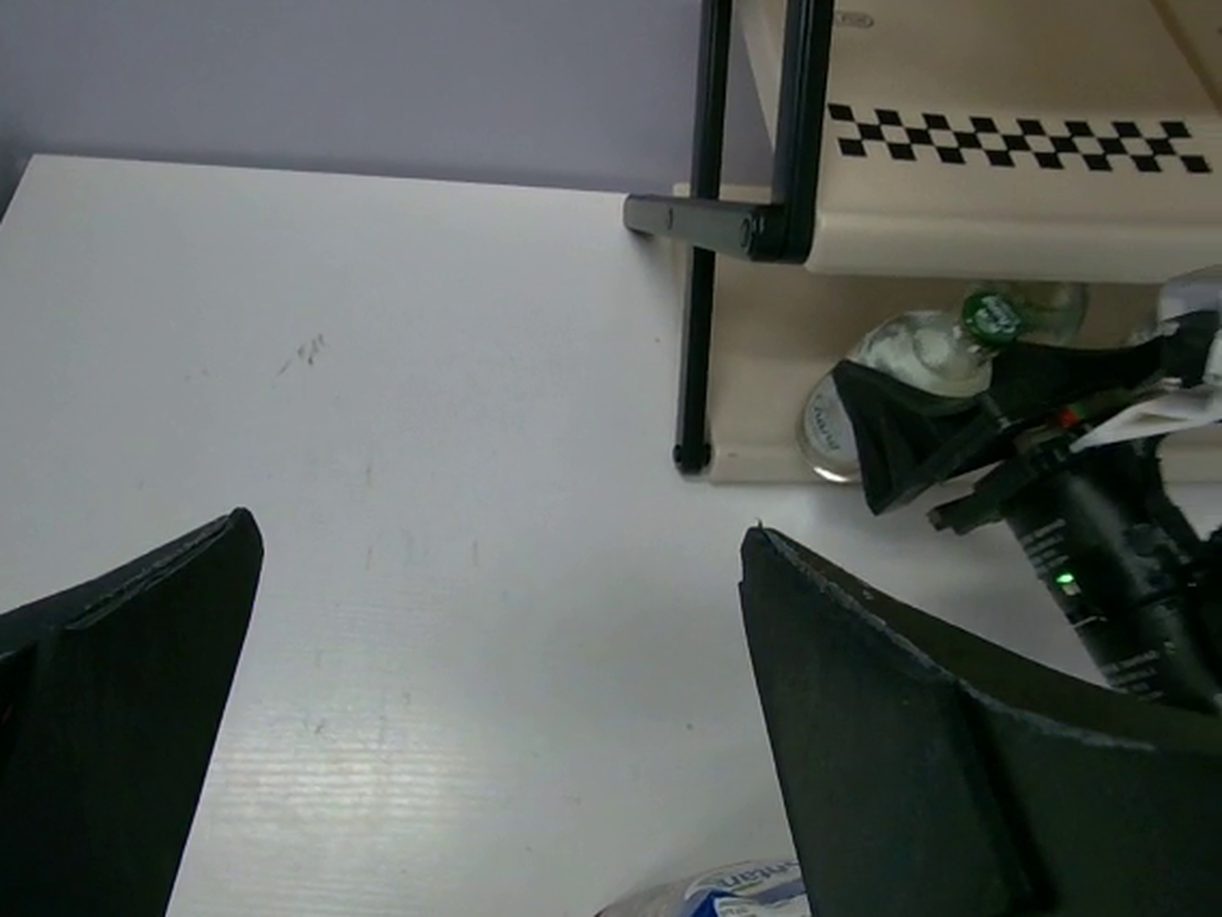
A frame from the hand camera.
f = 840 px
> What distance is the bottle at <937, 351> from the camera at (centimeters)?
The depth is 38.4 cm.
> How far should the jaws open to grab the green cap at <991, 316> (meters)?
Looks like 0.027 m.
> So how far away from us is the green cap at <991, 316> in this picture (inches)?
I'd estimate 14.2 in.
